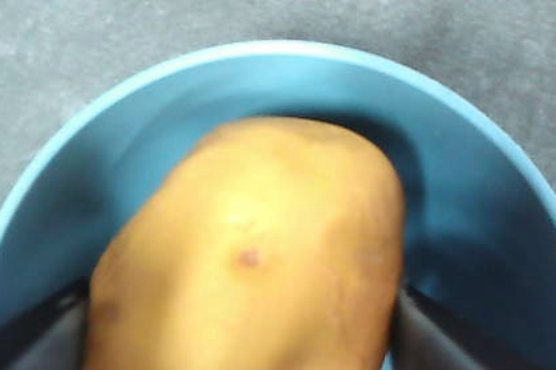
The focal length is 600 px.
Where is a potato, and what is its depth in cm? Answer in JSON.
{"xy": [243, 293], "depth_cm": 9.8}
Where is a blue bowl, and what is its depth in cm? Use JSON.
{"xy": [492, 246], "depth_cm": 13.4}
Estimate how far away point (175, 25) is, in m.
0.183
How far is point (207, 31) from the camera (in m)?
0.182
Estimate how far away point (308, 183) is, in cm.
10.9
